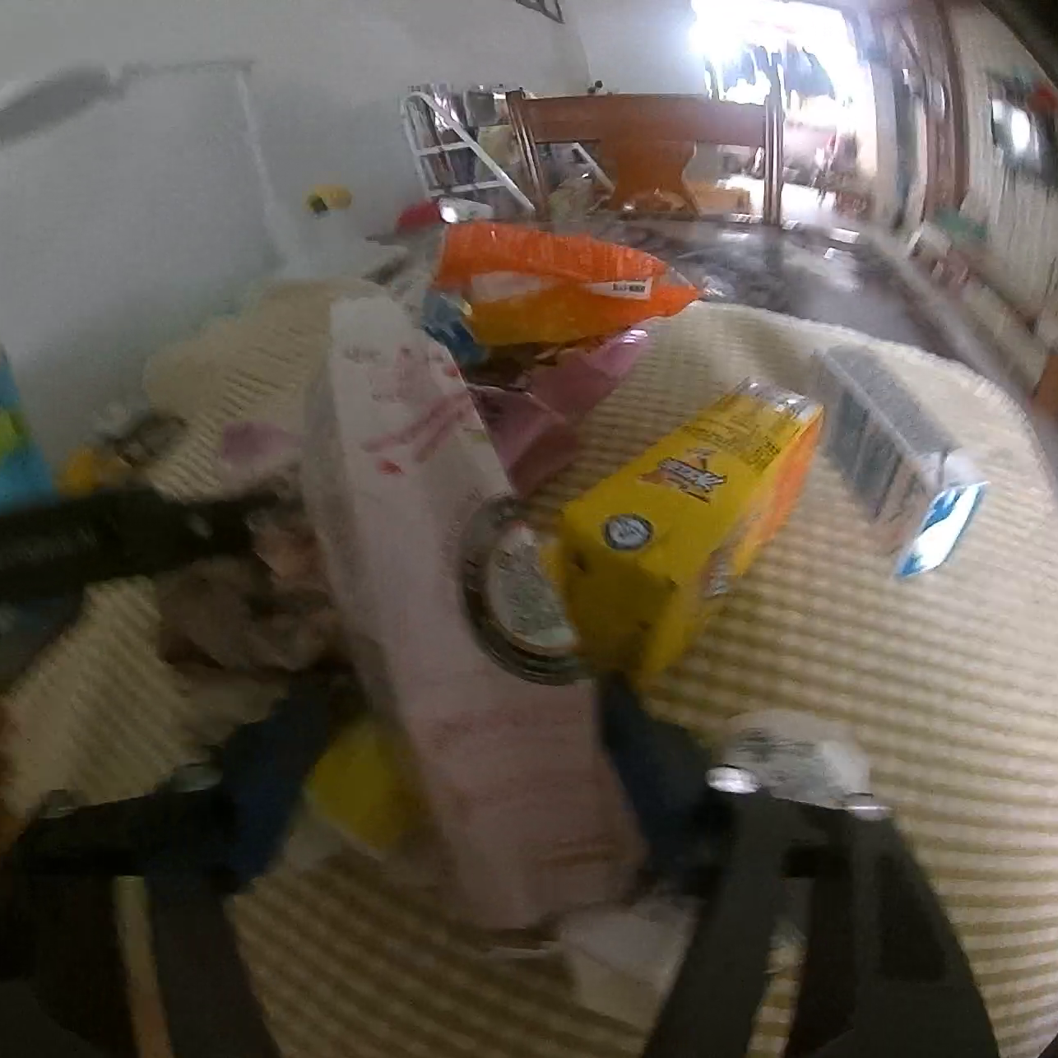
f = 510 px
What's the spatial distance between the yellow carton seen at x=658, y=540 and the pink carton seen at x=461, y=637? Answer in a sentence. From the yellow carton seen at x=658, y=540 to the pink carton seen at x=461, y=637 it is 6.0 centimeters.
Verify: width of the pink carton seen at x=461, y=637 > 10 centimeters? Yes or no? No
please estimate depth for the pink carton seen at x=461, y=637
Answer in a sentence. The distance from the camera to the pink carton seen at x=461, y=637 is 10.6 centimeters.
